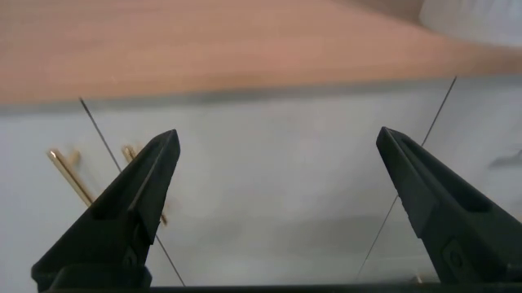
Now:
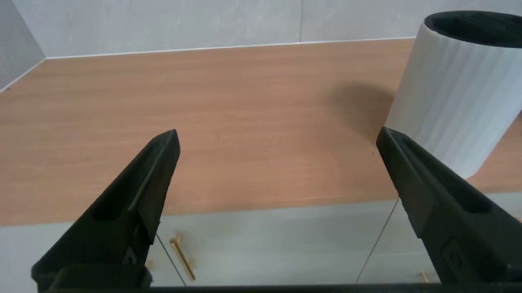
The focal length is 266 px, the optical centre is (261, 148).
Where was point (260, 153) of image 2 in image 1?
[256, 32]
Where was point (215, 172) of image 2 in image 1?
[191, 46]
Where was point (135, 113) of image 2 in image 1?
[96, 12]
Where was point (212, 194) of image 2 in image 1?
[183, 61]
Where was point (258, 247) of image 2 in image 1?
[254, 172]
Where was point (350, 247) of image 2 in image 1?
[376, 180]
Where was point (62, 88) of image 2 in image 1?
out of view
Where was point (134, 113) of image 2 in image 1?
[95, 12]
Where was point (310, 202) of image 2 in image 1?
[330, 70]
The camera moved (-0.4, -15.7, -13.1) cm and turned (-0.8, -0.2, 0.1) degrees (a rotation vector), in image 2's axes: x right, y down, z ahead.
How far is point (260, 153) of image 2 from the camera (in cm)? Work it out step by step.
Same point in image 1: (256, 32)
Lens distortion: small
Without the rotation = (256, 32) rotated by (0.8, 0.2, -0.1) degrees = (257, 28)
Shift in y = 28 − 153 = -125 px
Pixels from centre = 28 − 148 = -120 px
Depth = (focal length × move down − pixels from centre × move ahead) ÷ shift = (266 × (-15.7) − (-120) × (-13.1)) ÷ (-125) = (-4176.2 − 1572) ÷ (-125) = -5748.2 ÷ (-125) = 46.0 cm
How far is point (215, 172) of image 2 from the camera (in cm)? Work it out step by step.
Same point in image 1: (191, 46)
Lens distortion: small
Without the rotation = (191, 46) rotated by (0.8, 0.2, -0.1) degrees = (191, 42)
Shift in y = 42 − 172 = -130 px
Pixels from centre = 42 − 148 = -106 px
Depth = (focal length × move down − pixels from centre × move ahead) ÷ shift = (266 × (-15.7) − (-106) × (-13.1)) ÷ (-130) = (-4176.2 − 1388.6) ÷ (-130) = -5564.8 ÷ (-130) = 42.8 cm
